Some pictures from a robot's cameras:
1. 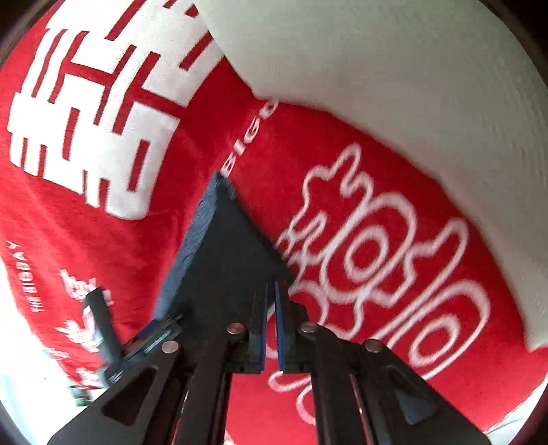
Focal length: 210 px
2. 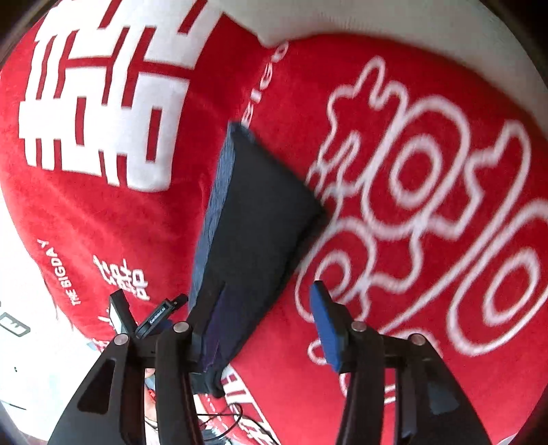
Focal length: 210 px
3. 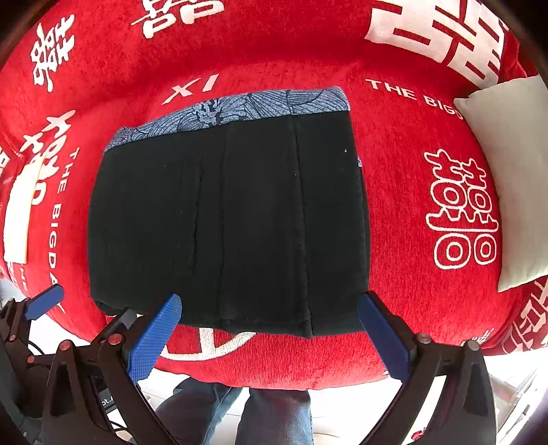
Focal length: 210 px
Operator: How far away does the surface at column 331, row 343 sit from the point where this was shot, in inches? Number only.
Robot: 8.0
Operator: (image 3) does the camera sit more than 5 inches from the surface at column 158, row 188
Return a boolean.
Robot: True
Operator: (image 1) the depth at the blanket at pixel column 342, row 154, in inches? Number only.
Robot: 6.0
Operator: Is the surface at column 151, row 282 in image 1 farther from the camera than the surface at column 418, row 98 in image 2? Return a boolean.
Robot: True
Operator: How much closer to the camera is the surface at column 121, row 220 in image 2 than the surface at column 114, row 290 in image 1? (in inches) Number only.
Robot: 2.7
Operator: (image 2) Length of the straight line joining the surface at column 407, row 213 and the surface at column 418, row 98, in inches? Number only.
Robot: 2.7
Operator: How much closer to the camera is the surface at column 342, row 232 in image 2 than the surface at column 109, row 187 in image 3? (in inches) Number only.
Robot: 1.3
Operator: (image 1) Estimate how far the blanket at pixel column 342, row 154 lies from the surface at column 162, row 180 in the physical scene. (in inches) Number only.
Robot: 9.8
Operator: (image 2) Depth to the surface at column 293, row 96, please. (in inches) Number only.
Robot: 6.3
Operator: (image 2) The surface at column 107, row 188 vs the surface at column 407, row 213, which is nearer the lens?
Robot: surface at column 407, row 213
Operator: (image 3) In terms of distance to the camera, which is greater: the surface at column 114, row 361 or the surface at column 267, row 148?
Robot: surface at column 267, row 148
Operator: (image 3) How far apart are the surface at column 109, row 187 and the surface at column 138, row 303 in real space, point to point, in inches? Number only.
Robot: 4.8
